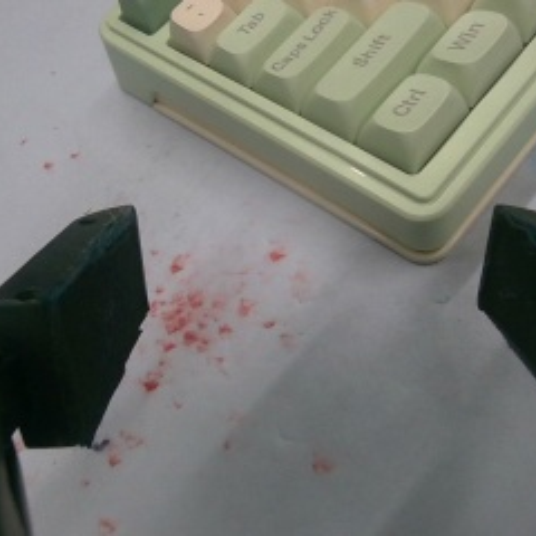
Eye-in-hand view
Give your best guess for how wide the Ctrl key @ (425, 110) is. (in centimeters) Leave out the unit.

2.2

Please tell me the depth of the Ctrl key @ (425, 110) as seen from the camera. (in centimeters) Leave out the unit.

11.2

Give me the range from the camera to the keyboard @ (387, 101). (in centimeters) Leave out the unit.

11.7

